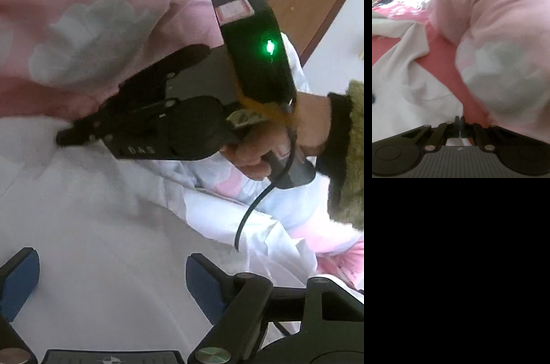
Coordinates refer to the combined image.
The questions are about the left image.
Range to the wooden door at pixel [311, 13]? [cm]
approx. 229.0 centimeters
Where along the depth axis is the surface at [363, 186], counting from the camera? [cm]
approx. 29.0 centimeters
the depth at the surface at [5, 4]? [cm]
approx. 21.0 centimeters
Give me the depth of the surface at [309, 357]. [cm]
approx. 6.3 centimeters
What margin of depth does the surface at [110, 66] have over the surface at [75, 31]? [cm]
approx. 4.3 centimeters
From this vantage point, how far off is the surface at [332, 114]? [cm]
approx. 28.5 centimeters
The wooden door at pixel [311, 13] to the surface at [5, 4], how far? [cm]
approx. 266.7 centimeters
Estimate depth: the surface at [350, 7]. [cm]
approx. 204.8 centimeters
